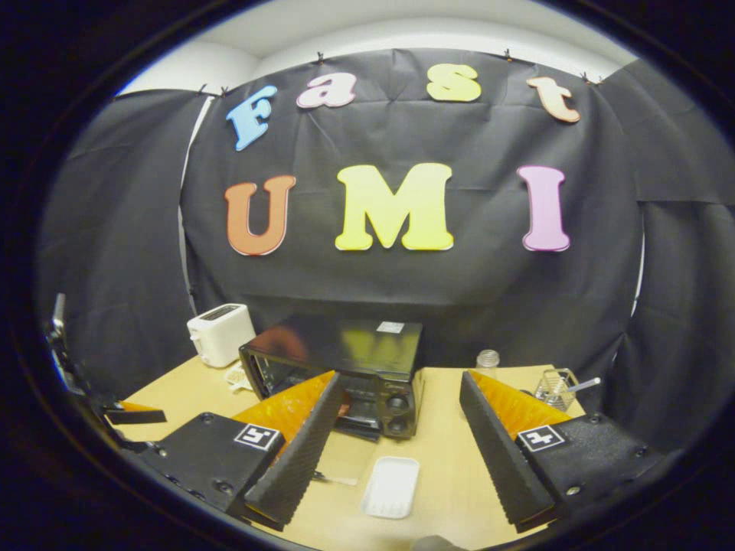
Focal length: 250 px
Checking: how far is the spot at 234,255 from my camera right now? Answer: Approximately 894 mm.
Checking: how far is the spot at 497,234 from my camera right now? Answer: Approximately 632 mm.
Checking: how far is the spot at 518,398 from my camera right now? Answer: Approximately 91 mm.
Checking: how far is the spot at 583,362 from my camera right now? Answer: Approximately 583 mm.
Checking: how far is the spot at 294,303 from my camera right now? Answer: Approximately 842 mm.
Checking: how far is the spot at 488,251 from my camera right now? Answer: Approximately 645 mm.
